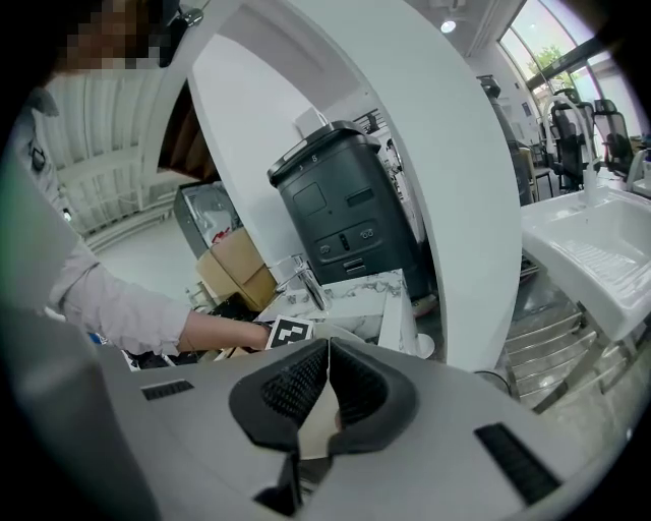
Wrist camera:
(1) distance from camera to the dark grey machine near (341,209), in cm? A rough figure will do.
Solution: 68 cm.
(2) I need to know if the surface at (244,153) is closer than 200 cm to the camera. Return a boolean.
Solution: True
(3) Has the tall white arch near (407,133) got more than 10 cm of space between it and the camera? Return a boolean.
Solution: True
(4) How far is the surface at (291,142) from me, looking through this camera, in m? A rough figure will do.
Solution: 1.32 m.
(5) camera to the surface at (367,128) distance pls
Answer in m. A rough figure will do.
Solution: 4.37 m.
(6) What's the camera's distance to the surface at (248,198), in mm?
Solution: 820 mm.
